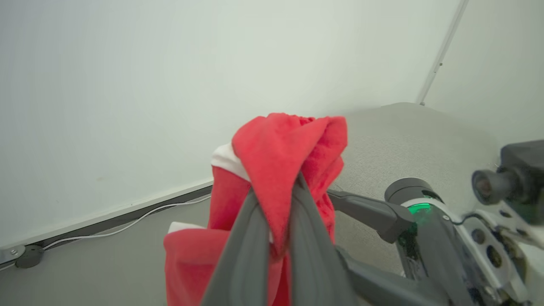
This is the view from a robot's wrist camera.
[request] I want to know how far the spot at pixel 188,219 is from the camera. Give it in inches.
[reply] 29.1 inches.
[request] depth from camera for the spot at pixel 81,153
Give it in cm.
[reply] Depth: 51.5 centimeters.
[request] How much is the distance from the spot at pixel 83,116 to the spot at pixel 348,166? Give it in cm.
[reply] About 65.7 centimeters.
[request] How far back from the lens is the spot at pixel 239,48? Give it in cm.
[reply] Maybe 61.1 centimeters.
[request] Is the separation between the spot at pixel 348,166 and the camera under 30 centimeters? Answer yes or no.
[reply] No
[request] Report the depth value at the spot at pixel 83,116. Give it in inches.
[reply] That's 18.8 inches.
